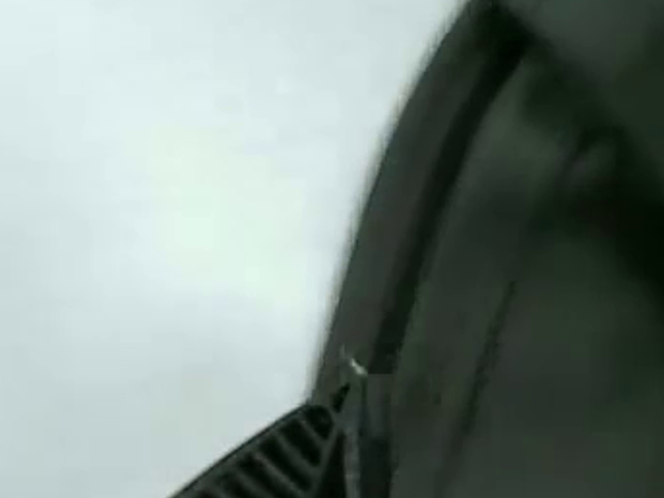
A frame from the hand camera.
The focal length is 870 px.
> Quick one: how much further out is the spot at x=587, y=41 than the spot at x=277, y=458?
A. 0.13 m
B. 0.05 m
C. 0.22 m
D. 0.08 m
B
> Quick one: how much further out is the spot at x=119, y=464 than the spot at x=606, y=328?
A. 0.01 m
B. 0.09 m
C. 0.02 m
D. 0.04 m
D
> The spot at x=241, y=8 is less than 0.31 m from camera, true?
A. Yes
B. No
A
